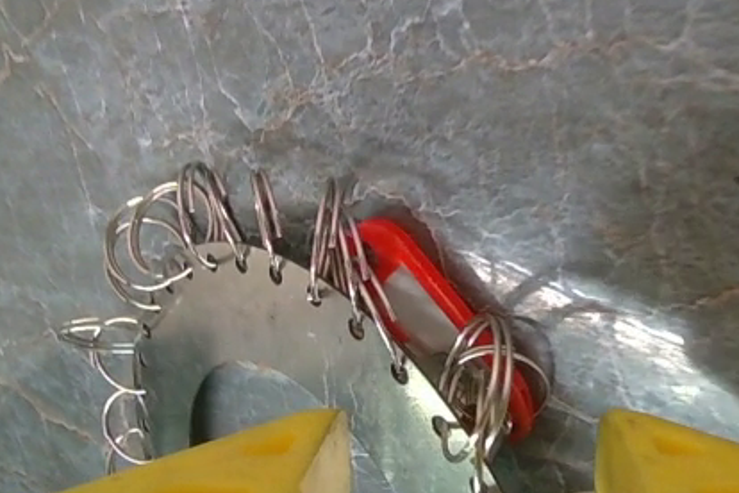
(1) How far are you from the red key at (411,292)? Measure from the fingertips.
Solution: 0.039 meters
